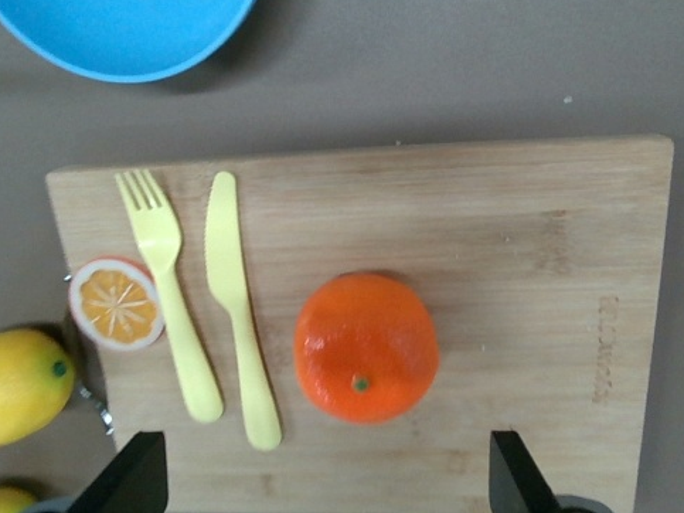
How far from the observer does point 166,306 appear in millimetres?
315

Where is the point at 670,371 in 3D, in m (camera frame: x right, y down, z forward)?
(0.195, 0.069, 0.318)

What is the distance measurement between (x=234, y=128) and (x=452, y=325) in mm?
162

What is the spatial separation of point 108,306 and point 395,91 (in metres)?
0.20

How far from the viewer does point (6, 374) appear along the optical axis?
315 millimetres

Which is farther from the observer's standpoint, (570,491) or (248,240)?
(570,491)

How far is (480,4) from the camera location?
0.856 ft

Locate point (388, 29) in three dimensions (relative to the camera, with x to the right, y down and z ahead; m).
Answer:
(0.024, -0.114, 0.270)

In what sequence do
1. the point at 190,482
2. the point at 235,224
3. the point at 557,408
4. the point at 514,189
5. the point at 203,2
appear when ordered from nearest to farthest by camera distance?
the point at 203,2, the point at 514,189, the point at 235,224, the point at 557,408, the point at 190,482

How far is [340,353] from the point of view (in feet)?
0.86

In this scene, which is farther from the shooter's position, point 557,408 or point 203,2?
point 557,408

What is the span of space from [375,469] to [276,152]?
0.675 feet

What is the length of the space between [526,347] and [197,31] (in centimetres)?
23.9

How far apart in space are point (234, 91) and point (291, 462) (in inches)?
9.03

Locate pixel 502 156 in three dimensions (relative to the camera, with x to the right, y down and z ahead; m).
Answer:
(0.081, -0.051, 0.273)

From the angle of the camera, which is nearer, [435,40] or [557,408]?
[435,40]

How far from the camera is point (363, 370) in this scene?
0.858 feet

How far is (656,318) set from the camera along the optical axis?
307 millimetres

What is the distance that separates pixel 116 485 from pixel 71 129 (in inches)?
9.48

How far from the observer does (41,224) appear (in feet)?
1.08

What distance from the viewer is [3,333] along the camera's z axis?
0.33m

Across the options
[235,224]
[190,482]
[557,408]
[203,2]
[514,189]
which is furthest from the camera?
[190,482]

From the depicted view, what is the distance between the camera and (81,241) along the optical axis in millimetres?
315
